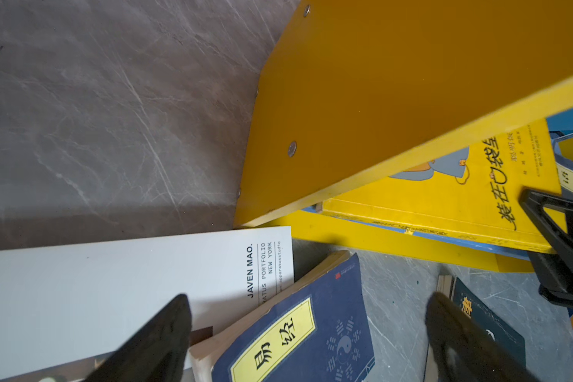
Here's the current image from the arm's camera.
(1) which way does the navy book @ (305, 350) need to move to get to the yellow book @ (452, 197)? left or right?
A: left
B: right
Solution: B
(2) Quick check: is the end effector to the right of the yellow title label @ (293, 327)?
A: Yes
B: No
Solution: A
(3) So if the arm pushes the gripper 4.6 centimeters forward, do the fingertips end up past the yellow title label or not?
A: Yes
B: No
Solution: B
